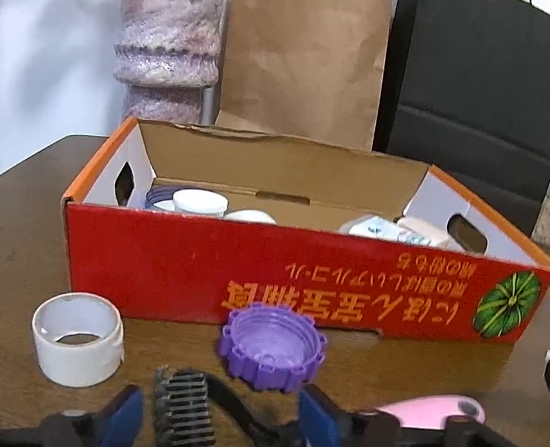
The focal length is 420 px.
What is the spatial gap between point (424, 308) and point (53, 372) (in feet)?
0.71

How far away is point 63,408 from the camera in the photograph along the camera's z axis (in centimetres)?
16.0

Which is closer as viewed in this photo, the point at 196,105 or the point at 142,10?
the point at 142,10

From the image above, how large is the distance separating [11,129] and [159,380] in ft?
2.01

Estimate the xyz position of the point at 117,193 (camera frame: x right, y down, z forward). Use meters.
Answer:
(-0.109, -0.023, 0.280)

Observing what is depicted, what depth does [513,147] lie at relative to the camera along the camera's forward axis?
1.616 ft

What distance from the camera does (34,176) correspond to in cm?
40.1

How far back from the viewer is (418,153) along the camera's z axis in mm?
502

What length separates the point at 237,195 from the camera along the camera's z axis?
43.5 cm

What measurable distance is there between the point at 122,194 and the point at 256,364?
0.568 feet

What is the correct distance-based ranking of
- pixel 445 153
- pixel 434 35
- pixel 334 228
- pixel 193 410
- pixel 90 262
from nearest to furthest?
pixel 193 410 → pixel 90 262 → pixel 334 228 → pixel 434 35 → pixel 445 153

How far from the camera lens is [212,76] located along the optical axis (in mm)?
495

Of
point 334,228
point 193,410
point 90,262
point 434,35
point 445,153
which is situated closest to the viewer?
point 193,410

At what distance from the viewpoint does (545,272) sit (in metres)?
0.26

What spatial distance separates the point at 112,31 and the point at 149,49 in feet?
0.54

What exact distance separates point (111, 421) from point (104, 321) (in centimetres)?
11.3

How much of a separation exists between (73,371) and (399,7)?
1.834 ft

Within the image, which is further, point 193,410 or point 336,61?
point 336,61

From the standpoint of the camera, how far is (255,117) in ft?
1.76

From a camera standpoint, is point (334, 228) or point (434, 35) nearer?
point (334, 228)

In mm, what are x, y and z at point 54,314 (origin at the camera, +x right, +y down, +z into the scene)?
(-111, 44, 188)

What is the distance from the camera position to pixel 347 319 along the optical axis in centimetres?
24.8

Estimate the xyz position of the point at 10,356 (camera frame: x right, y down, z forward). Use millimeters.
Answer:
(-136, 65, 179)
